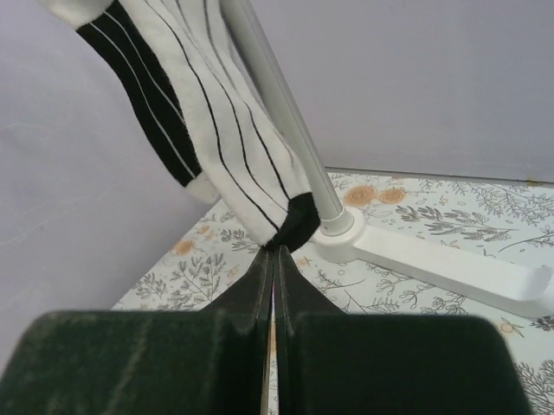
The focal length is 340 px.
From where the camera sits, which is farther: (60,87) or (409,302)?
(60,87)

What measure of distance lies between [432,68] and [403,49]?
0.111 ft

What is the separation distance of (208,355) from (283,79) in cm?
25.4

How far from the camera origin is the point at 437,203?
0.348m

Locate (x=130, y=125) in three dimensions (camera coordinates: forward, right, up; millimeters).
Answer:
(479, -208, 121)

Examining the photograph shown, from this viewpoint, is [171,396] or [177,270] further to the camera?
[177,270]

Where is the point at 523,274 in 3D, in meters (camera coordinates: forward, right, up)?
(0.235, 0.172, -0.044)

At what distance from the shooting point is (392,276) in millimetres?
304

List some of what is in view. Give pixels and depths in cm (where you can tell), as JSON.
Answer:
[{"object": "striped sock", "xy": [217, 113]}, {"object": "pole", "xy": [286, 122], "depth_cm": 26.9}]

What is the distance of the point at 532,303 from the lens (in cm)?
22.1

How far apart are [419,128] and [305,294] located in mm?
347

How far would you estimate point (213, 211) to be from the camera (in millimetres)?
536

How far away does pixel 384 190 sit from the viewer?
1.307ft

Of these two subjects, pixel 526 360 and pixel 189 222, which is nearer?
pixel 526 360

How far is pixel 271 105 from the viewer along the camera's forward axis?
261mm

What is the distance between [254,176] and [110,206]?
1.311 feet

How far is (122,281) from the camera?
1.607 ft

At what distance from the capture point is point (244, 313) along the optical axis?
77mm
